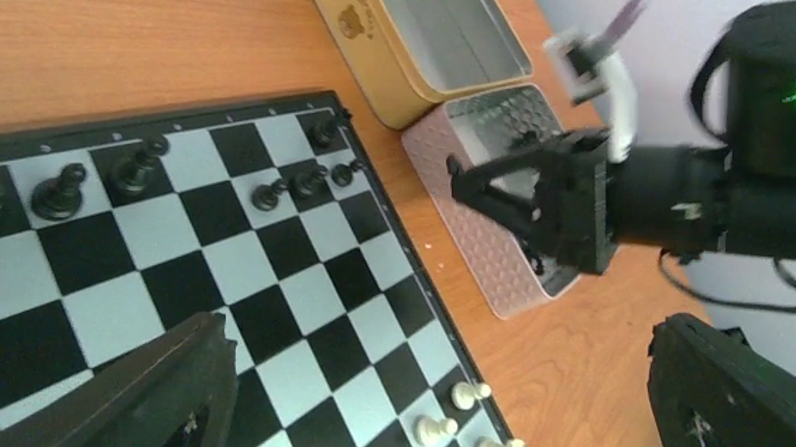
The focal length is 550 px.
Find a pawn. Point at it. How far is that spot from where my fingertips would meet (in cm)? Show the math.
Where the fingertips would meet: pixel (443, 349), depth ~ 9.5 cm
Pawn: pixel (432, 432), depth ~ 30.7 cm
Forward = object depth - fingertip depth = 30.7 - 9.5 = 21.2 cm
Right of the fingertips ~ -0.3 cm
Down from the fingertips ~ 12.4 cm
Straight-line distance = sqrt(forward**2 + right**2 + down**2) = sqrt(21.2**2 + (-0.3)**2 + 12.4**2) = 24.6 cm
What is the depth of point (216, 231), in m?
0.285
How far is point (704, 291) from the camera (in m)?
0.765
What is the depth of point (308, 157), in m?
0.351
